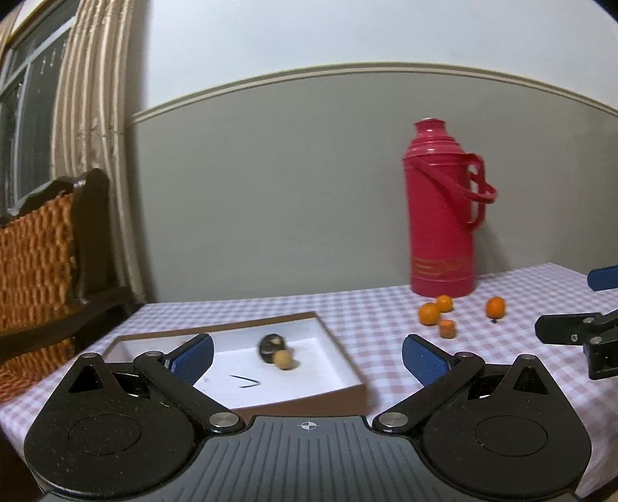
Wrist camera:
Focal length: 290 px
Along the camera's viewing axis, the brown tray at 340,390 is 23.7 cm out.
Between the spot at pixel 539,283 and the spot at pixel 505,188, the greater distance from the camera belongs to the spot at pixel 505,188.
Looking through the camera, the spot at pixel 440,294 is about 53.6 cm away.
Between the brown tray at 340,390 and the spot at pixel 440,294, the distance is 38.5 cm.
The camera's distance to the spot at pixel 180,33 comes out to 61.3 cm.
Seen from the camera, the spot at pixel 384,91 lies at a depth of 60.0 cm.
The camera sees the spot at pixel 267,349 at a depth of 37.6 cm.
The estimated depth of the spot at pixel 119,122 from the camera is 61.2 cm.
